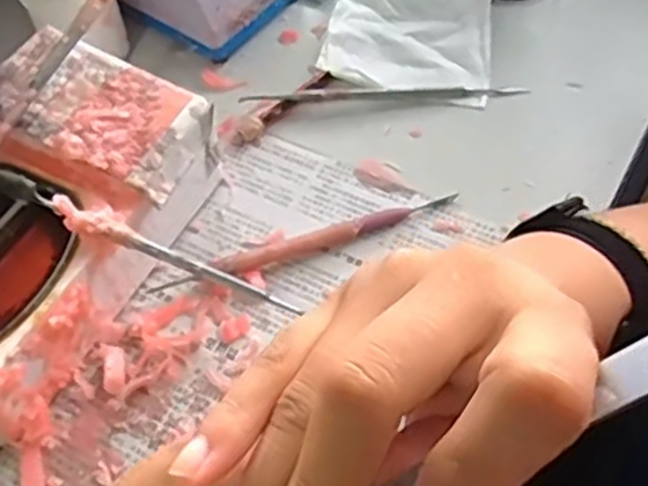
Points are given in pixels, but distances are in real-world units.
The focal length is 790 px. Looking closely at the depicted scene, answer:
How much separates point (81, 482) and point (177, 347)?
0.075 m

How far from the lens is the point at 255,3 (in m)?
0.501

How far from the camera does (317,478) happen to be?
0.165m

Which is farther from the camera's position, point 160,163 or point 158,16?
point 158,16

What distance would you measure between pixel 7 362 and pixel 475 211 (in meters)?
0.245

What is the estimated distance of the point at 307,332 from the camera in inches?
7.65

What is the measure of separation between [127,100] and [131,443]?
0.169 metres

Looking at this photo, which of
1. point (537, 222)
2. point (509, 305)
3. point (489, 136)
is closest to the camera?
point (509, 305)

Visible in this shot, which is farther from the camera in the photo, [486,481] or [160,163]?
[160,163]

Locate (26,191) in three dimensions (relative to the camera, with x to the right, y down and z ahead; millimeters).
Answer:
(-136, -23, 357)

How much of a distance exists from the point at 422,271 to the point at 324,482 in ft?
0.178

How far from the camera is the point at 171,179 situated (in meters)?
0.389

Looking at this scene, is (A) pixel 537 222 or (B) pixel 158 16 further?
(B) pixel 158 16

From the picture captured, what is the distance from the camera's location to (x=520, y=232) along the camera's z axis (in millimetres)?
302

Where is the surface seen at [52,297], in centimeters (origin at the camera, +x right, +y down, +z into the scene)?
(-12.1, 2.4, 35.2)

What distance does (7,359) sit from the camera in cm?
33.7

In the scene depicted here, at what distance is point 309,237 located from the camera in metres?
0.418

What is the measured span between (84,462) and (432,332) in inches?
9.75

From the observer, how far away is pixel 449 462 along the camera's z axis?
156 millimetres

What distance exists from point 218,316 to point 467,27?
0.821 ft

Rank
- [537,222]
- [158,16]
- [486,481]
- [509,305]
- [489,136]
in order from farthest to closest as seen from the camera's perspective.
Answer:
1. [158,16]
2. [489,136]
3. [537,222]
4. [509,305]
5. [486,481]

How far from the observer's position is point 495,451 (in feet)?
0.493

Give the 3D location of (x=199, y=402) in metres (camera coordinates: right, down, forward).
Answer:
(-0.059, 0.075, 0.374)
